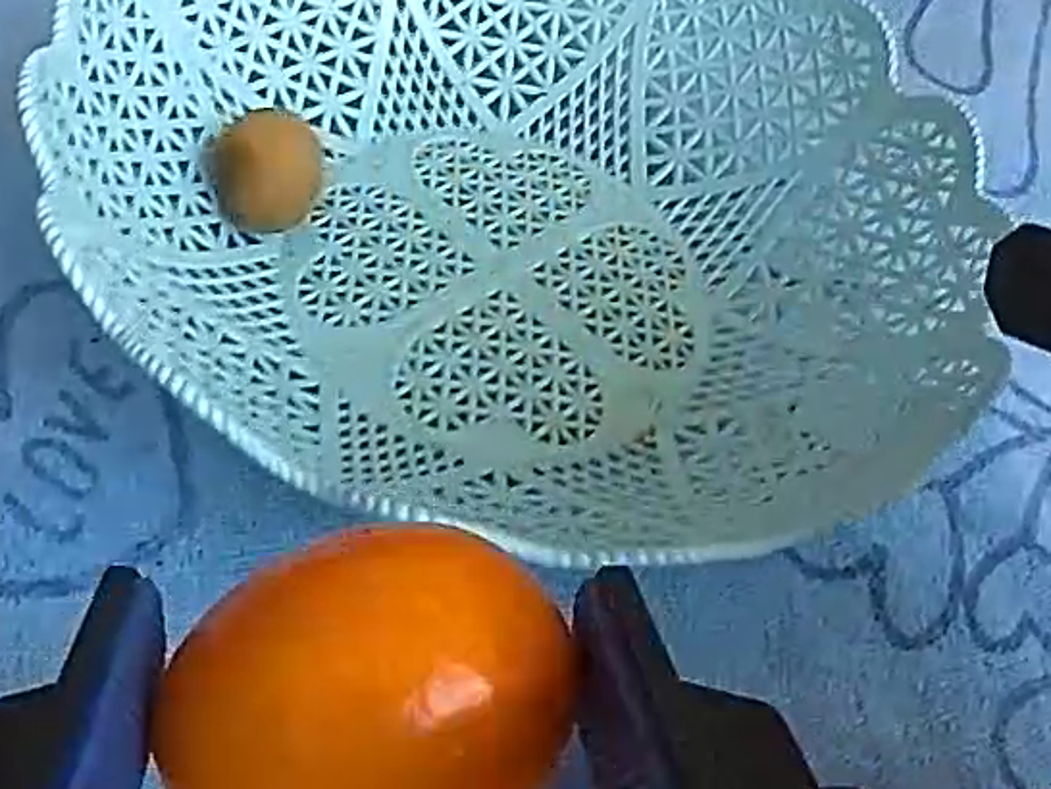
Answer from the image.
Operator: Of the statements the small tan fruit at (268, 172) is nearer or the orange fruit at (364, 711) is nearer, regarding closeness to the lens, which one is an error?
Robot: the small tan fruit is nearer
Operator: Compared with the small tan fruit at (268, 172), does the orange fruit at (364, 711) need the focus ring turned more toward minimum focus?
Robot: yes
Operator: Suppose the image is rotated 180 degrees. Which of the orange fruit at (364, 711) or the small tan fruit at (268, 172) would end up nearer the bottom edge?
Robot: the small tan fruit
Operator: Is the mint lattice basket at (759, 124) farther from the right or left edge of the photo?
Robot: left
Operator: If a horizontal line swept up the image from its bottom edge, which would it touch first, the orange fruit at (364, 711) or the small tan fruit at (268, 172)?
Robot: the orange fruit
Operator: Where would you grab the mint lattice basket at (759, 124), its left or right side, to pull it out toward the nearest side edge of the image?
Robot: right
